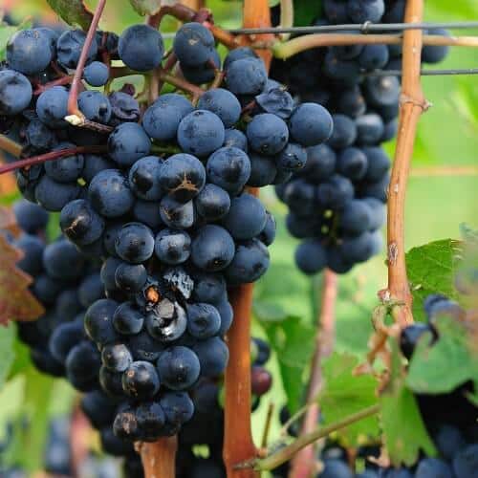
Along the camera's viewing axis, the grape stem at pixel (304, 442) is 0.433 m out.
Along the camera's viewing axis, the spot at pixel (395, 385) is 0.373 m out.
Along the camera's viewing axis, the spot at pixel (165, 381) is 0.433 m out.
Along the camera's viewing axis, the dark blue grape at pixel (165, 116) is 0.429 m out.
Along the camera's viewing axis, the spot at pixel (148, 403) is 0.439 m out.
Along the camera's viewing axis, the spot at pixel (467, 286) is 0.373 m out.
